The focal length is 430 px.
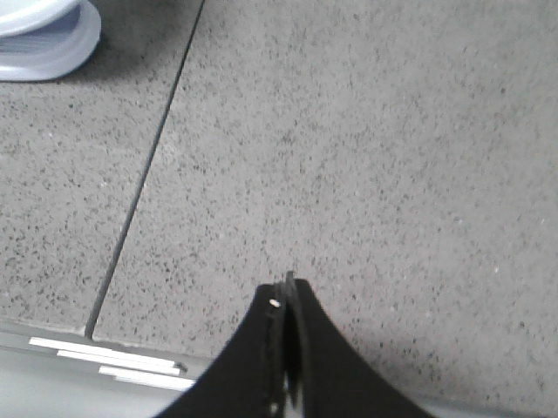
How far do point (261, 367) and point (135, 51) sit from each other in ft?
1.003

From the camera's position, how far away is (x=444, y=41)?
1.149 ft

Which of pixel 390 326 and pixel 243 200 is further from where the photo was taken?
pixel 243 200

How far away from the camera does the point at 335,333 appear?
8.6cm

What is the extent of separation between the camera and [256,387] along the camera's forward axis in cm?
6.8

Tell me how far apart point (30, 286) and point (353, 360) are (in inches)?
8.75

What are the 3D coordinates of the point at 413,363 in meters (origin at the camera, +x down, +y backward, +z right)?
(0.088, -0.230, 0.073)

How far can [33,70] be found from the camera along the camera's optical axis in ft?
0.982

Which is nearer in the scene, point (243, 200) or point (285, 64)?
point (243, 200)

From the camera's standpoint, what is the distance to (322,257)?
25.6 centimetres

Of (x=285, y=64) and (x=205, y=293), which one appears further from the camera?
(x=285, y=64)

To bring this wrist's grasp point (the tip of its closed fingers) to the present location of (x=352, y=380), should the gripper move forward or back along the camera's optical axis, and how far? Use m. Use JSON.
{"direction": "back", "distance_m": 0.047}

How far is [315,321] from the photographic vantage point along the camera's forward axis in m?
0.090

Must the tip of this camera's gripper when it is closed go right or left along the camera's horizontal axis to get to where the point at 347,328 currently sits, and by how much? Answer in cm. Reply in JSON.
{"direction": "right", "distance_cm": 3.6}

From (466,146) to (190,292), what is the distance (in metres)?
0.210

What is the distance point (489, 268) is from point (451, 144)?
0.090 metres

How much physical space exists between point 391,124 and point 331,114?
0.043 metres

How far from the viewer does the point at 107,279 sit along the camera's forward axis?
243 mm

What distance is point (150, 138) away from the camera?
0.290 m

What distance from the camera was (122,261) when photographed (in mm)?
249

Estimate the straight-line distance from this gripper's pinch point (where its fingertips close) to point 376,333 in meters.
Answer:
0.137

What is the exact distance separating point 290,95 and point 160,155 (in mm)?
103

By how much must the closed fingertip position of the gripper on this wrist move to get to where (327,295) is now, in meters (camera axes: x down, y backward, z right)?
(0.023, -0.129, 0.026)

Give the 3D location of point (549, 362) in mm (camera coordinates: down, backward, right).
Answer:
(89, -234, 148)

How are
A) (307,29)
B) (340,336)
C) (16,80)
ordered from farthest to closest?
(307,29)
(16,80)
(340,336)

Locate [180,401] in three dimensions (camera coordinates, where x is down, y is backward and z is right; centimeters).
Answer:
(3.1, -6.5, -1.4)

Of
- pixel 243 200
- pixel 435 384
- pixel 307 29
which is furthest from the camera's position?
pixel 307 29
